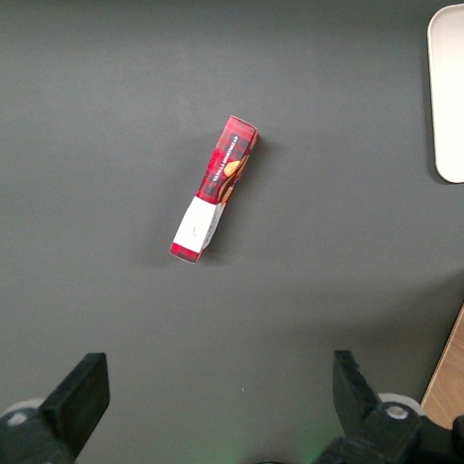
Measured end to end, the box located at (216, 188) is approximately 20.8 cm.
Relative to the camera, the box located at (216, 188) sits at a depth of 52.6 cm.
